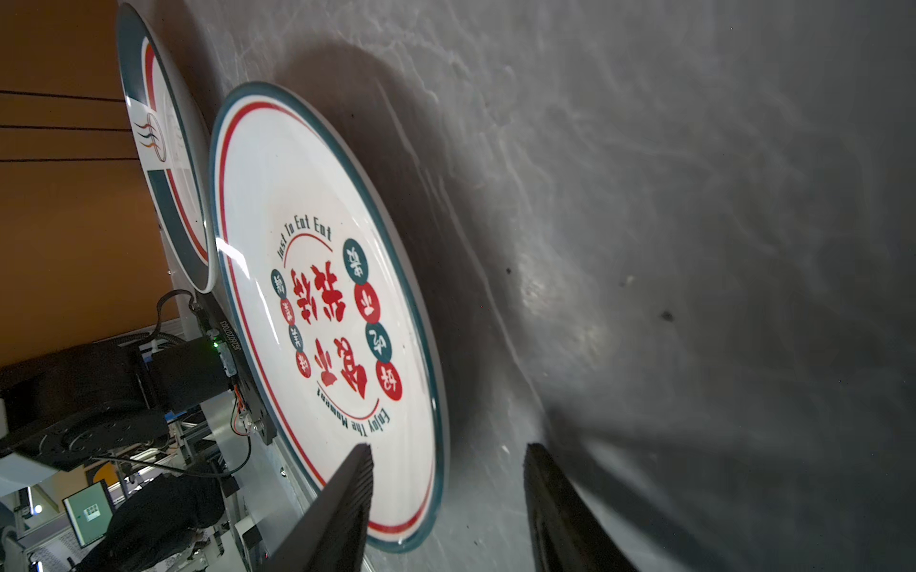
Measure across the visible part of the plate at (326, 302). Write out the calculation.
Actual size ≈ 17.4 cm
Opposite edges: (250, 83), (412, 548)
Size in the image = √((412 − 250)² + (548 − 83)²) = 492 px
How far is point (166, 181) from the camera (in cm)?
32.3
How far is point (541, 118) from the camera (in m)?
0.075
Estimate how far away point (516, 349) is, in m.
0.096
